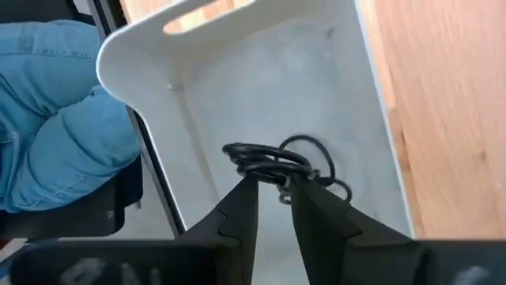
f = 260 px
In image space, the end effector points at the pale grey plastic bin at 255,79 after moving up.
The pale grey plastic bin at 255,79 lies ahead of the gripper tips, along the gripper axis, by 4.3 in.
The lateral offset of the pale grey plastic bin at 255,79 from the gripper fingertips is 0.3 in to the left.
